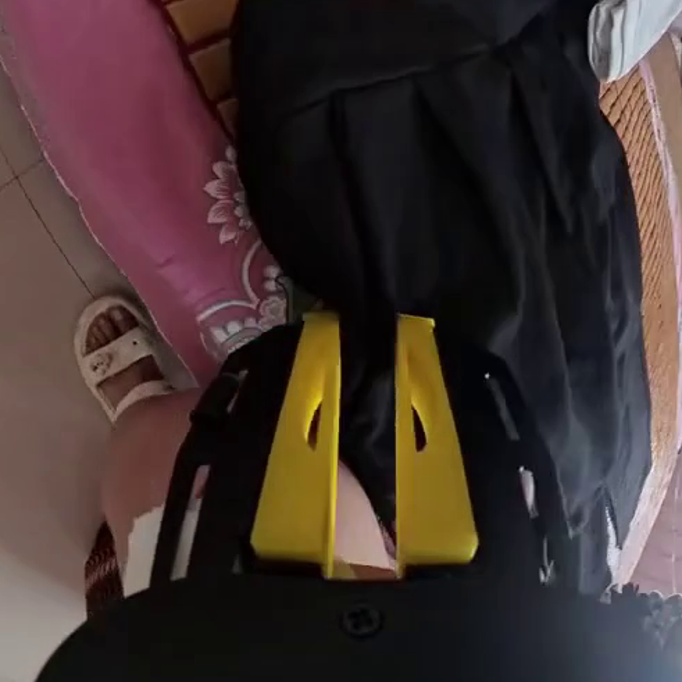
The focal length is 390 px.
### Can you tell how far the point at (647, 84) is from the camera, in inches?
The range from the camera to the point at (647, 84) is 21 in.

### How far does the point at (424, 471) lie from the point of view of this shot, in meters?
In this image, the depth of the point at (424, 471) is roughly 0.07 m.

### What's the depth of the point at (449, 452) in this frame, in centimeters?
The camera sees the point at (449, 452) at a depth of 8 cm.

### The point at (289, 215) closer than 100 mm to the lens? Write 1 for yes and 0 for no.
0

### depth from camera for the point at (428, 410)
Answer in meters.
The distance between the lens and the point at (428, 410) is 0.09 m.

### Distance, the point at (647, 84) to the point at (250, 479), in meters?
A straight line from the point at (647, 84) to the point at (250, 479) would be 0.98 m long.

